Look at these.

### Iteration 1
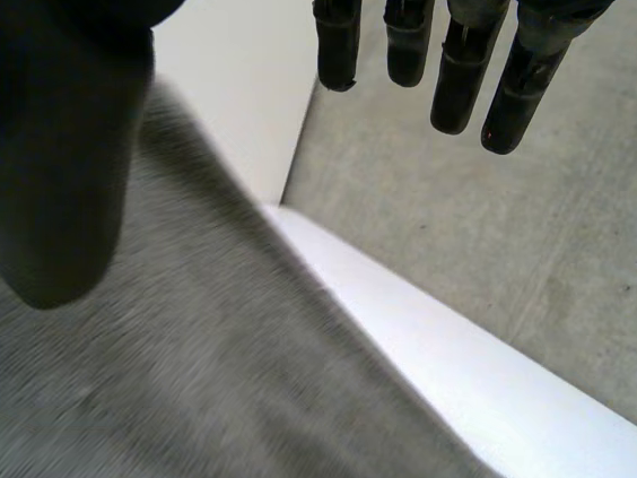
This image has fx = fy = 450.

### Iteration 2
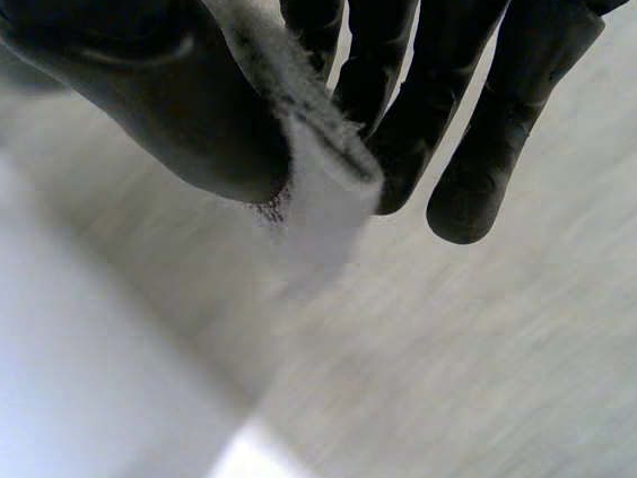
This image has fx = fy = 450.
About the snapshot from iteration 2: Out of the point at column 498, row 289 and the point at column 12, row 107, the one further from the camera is the point at column 12, row 107.
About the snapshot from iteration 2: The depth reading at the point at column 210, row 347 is 613 mm.
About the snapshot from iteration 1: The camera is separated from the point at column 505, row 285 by 671 mm.
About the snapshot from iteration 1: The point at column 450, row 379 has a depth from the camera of 540 mm.
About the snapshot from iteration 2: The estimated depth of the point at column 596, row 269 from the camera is 499 mm.
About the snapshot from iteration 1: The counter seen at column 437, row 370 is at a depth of 551 mm.
